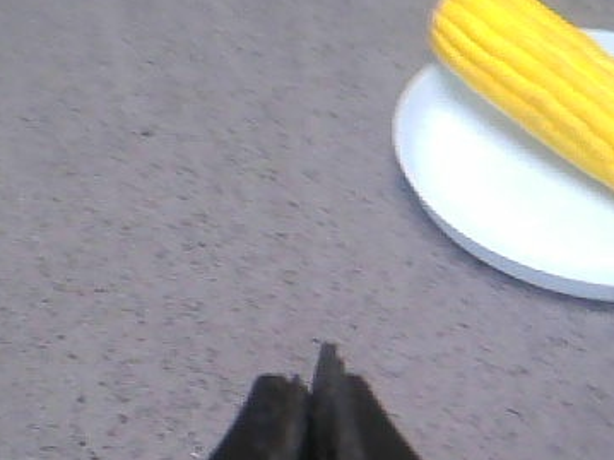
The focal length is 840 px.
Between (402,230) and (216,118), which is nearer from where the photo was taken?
(402,230)

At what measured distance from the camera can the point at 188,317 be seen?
0.350 meters

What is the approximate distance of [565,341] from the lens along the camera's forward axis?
1.095 ft

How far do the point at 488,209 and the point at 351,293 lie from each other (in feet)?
0.257

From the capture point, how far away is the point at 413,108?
420 millimetres

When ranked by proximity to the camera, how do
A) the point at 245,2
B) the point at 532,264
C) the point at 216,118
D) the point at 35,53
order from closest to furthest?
1. the point at 532,264
2. the point at 216,118
3. the point at 35,53
4. the point at 245,2

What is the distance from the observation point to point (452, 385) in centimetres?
32.0

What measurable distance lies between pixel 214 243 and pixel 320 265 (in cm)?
5.1

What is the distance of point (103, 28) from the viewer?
0.518 meters

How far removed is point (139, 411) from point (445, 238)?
6.05 inches

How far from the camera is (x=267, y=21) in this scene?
51.8 centimetres

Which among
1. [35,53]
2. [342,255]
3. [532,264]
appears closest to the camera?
[532,264]

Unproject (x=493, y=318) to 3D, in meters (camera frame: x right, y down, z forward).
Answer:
(0.077, 0.037, 0.343)

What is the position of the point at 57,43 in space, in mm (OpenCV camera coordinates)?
(-149, -111, 507)

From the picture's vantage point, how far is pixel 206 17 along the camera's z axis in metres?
0.523

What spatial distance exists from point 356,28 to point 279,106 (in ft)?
0.296

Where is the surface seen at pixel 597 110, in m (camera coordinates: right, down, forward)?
(0.127, -0.052, 0.369)

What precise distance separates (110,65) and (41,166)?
92 millimetres

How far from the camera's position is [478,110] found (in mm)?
436

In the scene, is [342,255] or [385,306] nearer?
[385,306]

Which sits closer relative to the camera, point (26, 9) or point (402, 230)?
point (402, 230)

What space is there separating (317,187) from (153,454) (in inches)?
6.17

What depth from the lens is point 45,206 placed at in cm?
40.3
